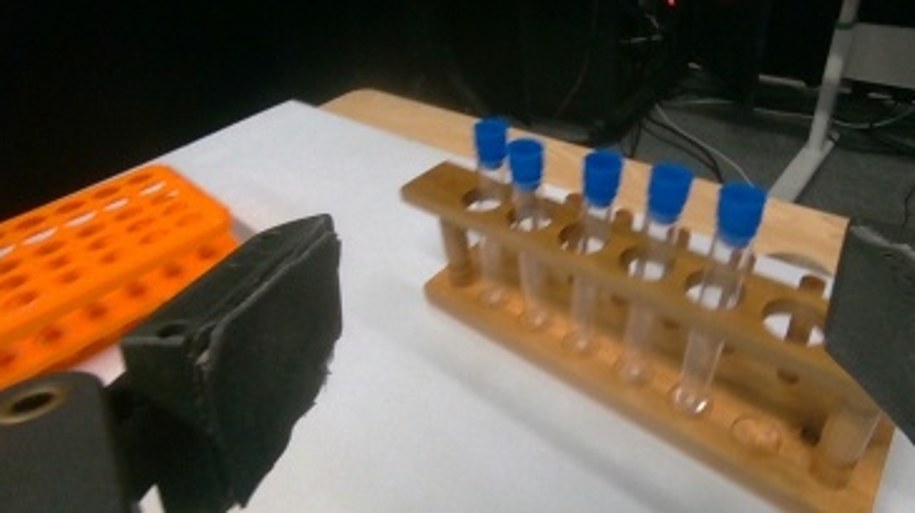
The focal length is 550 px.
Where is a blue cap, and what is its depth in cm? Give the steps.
Position in the image: (740, 204)
Edge pixels: (735, 245), (744, 185)
Size in the image = sqrt((744 - 735)^2 + (245 - 185)^2) = 61 px
Actual size ≈ 2.1 cm
Distance from the camera = focal length * actual size / size in the image = 550 * 2.1 / 61 = 18.9 cm
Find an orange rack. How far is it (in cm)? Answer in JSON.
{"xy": [104, 252], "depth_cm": 32.6}
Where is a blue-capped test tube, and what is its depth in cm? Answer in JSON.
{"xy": [669, 177], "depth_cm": 20.4}
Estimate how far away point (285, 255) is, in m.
0.08
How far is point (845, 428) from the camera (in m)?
0.20
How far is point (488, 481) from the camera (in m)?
0.24
